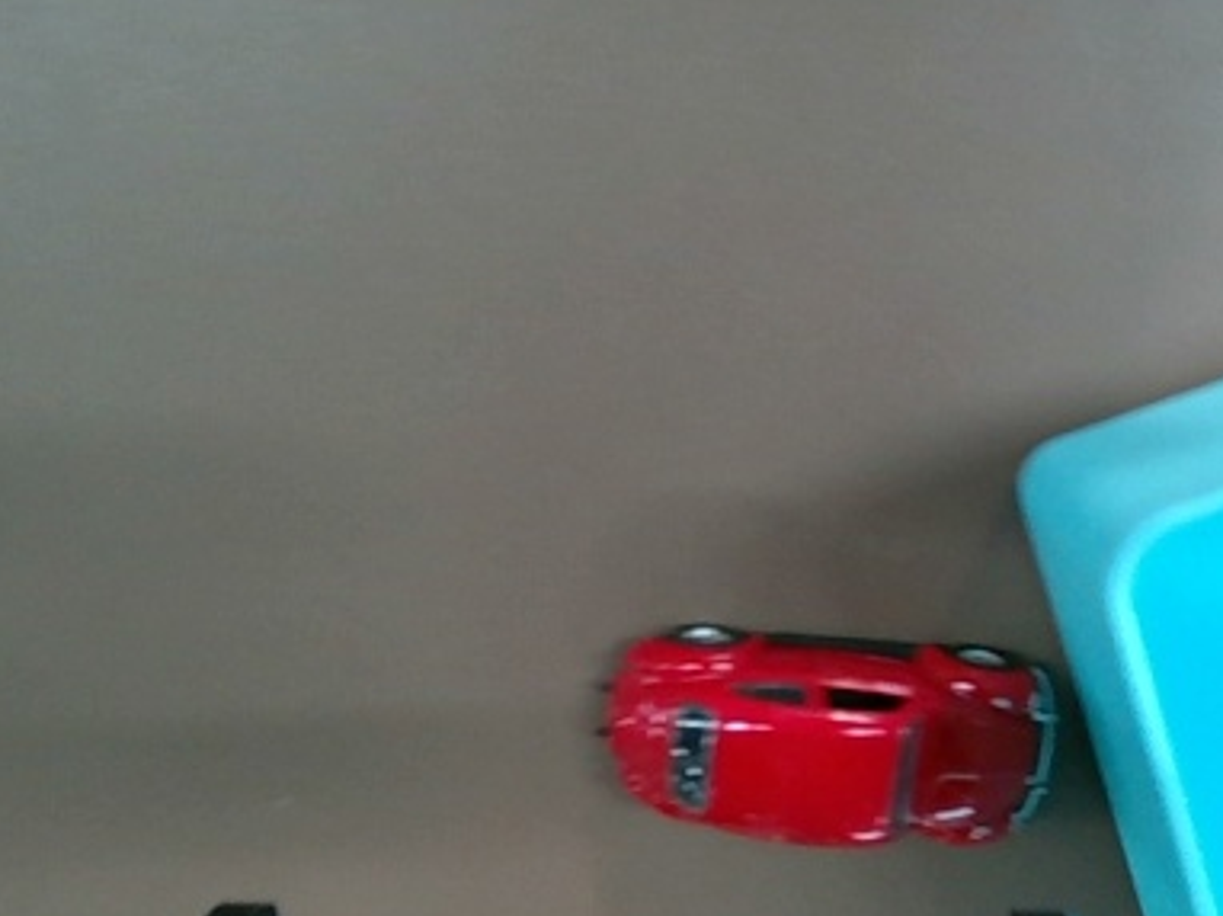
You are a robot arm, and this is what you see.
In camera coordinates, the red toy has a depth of 289 millimetres.
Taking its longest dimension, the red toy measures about 109 millimetres.
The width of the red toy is 49 millimetres.
